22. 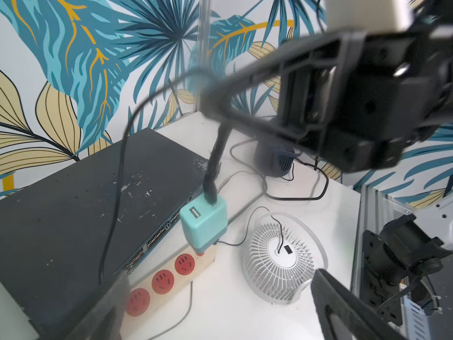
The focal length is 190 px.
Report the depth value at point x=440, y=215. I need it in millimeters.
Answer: Around 340 millimetres.
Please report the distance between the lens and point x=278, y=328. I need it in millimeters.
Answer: Around 337 millimetres.
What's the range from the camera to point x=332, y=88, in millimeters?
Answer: Around 106 millimetres.
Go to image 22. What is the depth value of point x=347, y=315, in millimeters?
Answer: Around 72 millimetres.
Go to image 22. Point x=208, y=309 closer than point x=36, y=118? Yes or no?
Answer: Yes.
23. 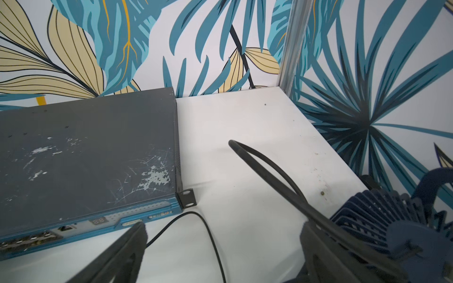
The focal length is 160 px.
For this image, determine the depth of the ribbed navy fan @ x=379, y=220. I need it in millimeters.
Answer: Around 151 millimetres.
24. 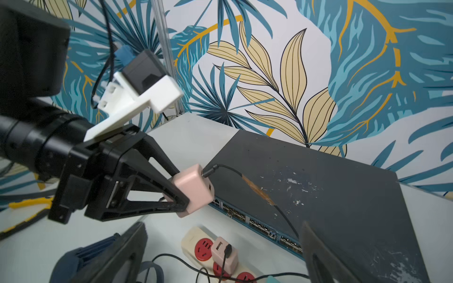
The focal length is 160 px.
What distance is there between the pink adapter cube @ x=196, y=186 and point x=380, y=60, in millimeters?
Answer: Around 507 millimetres.
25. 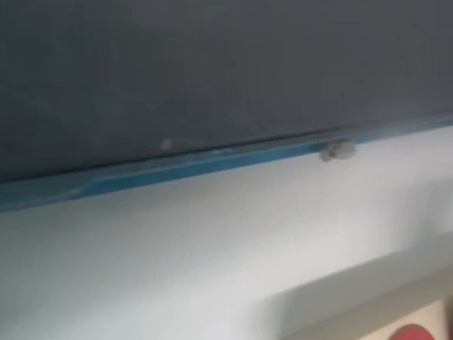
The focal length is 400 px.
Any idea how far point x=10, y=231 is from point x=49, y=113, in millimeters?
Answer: Around 52 millimetres.
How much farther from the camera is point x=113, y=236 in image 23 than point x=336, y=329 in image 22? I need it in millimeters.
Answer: 127 millimetres.
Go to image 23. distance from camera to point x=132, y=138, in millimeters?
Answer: Around 274 millimetres.
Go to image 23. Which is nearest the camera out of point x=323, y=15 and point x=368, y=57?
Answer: Point x=368, y=57.
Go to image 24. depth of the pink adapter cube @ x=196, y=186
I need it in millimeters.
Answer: Around 174 millimetres.
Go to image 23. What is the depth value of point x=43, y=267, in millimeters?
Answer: Around 188 millimetres.
